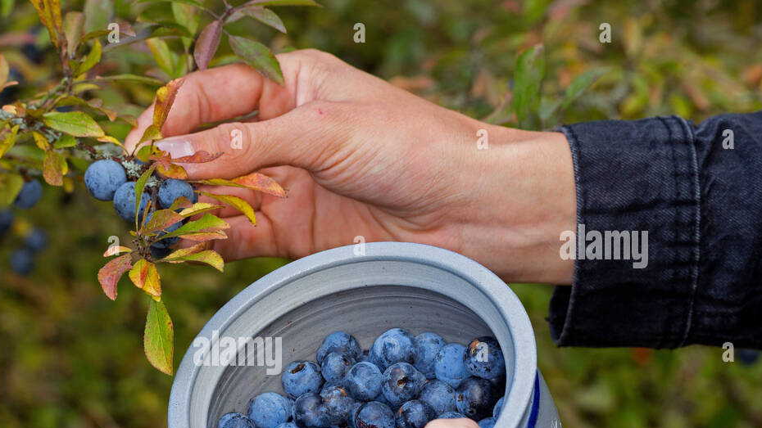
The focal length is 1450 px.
What distance separates the jacket cuff seen at 632,236 from the camera, in cm? 54.2
Which one is deeper in the image, point 682,319 or point 437,386? point 682,319
How far away does point 593,221 sit from the point where this was shot, in cm? 54.5
Tell me the distance between the camera and point 341,422. Measure in cm. 48.7
How much is the distance from point 341,422 to the jacket cuff seen at 632,236, in cm? 14.2
I'd like to know the distance between point 437,386 and point 682,319. Measure in cm. 13.1
